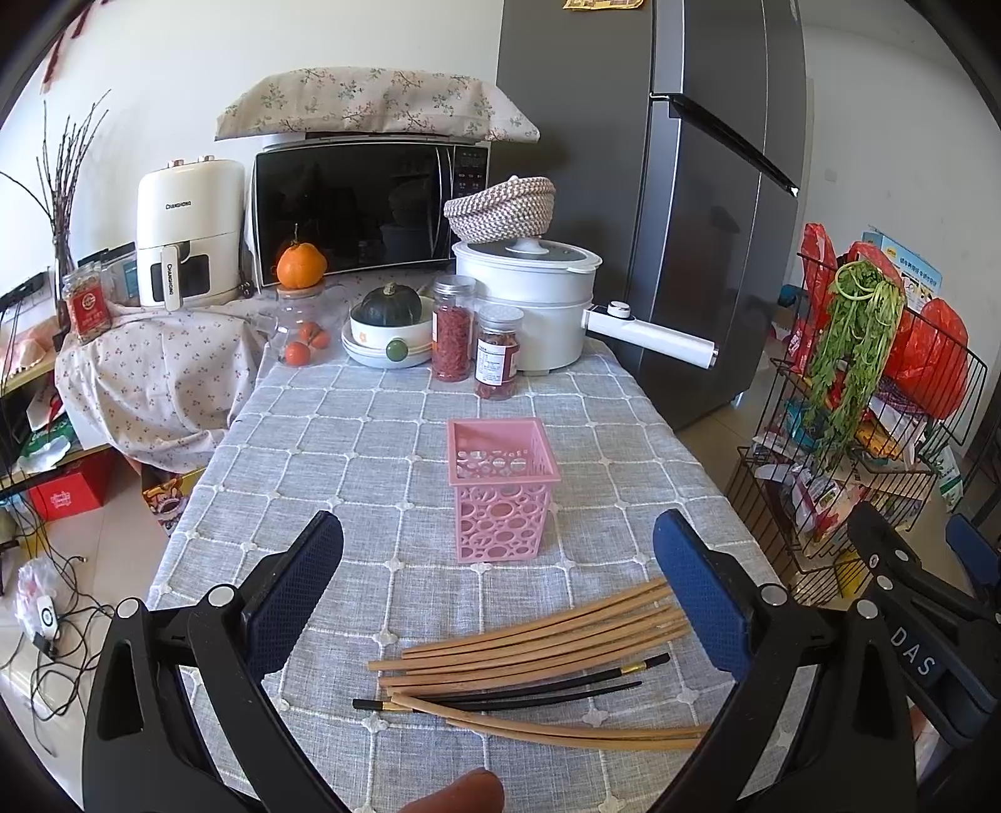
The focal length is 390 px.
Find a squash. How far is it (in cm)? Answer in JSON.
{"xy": [388, 319], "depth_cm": 56.1}
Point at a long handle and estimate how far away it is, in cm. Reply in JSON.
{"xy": [657, 337], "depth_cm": 53.0}
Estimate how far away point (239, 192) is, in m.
0.535
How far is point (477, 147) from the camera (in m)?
0.640
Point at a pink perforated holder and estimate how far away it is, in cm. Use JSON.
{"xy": [502, 488], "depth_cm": 26.9}
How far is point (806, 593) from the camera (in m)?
0.465
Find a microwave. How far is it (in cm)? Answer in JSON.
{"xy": [369, 207], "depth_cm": 60.4}
